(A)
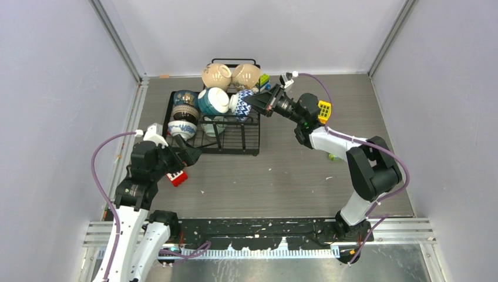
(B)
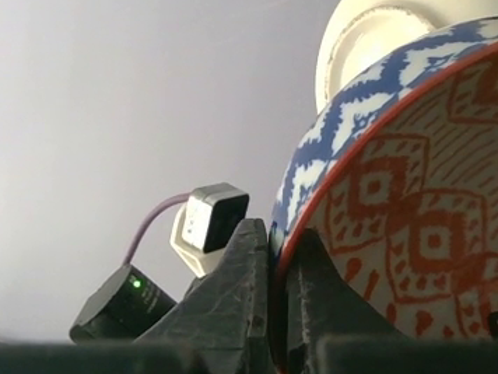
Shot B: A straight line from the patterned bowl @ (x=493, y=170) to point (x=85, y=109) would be 25.6 in long.
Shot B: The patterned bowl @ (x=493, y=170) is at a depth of 6.7 in.
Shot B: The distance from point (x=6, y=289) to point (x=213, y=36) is 18.6 in.
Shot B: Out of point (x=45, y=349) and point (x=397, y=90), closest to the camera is point (x=45, y=349).
